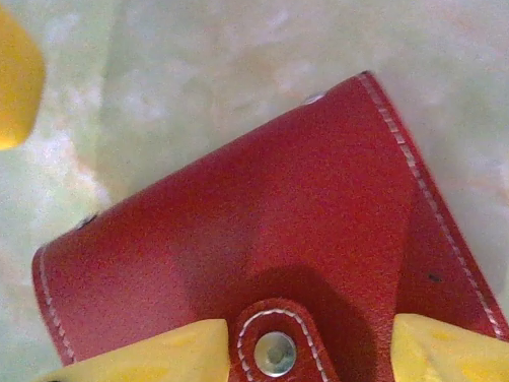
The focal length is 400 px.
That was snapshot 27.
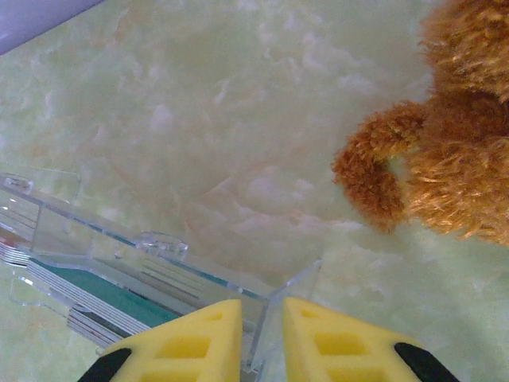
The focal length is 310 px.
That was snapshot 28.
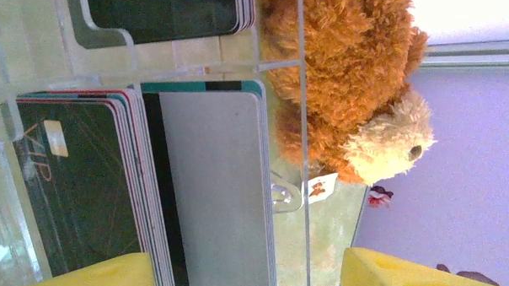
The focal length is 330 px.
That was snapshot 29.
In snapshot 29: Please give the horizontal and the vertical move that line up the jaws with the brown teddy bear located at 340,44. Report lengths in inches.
Shift it 2.1 inches right and 1.7 inches up.
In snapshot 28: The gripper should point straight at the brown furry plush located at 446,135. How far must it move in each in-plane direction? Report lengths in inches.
Approximately 2.3 inches right and 1.9 inches up.
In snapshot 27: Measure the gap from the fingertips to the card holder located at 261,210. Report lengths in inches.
Something like 1.3 inches.
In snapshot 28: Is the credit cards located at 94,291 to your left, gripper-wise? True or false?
True.
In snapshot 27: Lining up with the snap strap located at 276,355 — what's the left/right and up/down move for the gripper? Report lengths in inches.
Go 0.3 inches left and 0.1 inches down.
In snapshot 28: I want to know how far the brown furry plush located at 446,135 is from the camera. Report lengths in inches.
3.8 inches or so.
